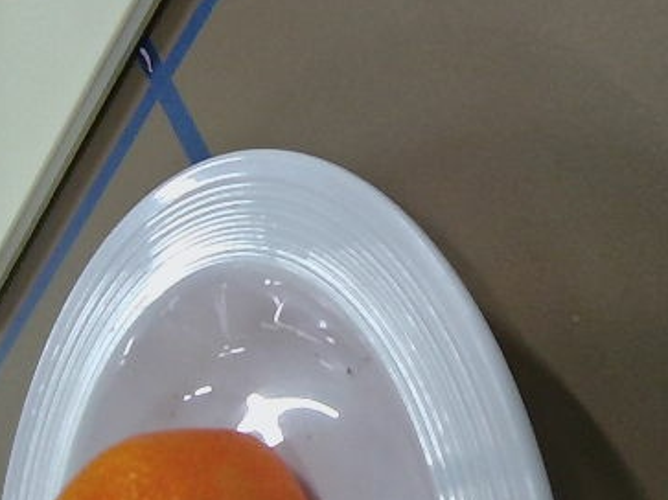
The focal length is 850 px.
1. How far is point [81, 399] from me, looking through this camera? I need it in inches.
10.3
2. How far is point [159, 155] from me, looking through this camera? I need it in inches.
13.0
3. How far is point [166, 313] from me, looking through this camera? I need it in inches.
9.4
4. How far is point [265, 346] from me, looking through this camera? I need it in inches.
8.7
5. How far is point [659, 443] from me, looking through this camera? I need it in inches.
6.6
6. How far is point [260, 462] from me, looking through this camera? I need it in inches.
8.2
